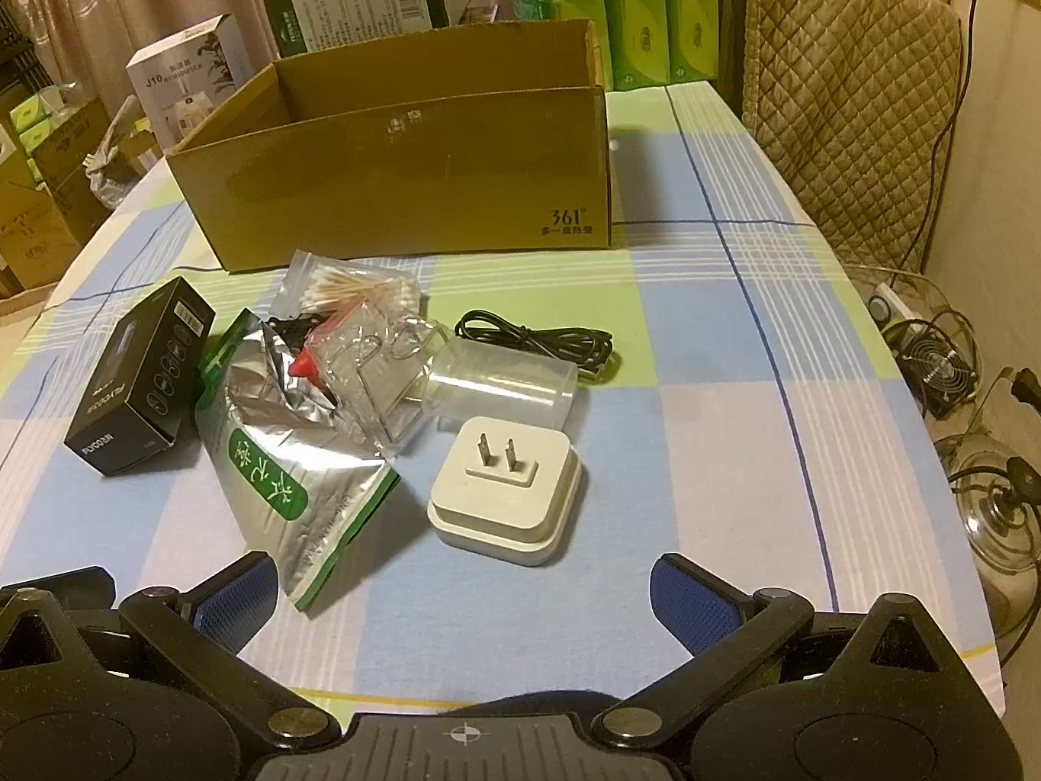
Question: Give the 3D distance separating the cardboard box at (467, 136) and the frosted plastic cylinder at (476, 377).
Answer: 16.8 cm

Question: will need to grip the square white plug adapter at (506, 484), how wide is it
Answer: 6.3 cm

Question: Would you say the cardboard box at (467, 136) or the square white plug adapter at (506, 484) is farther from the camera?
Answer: the cardboard box

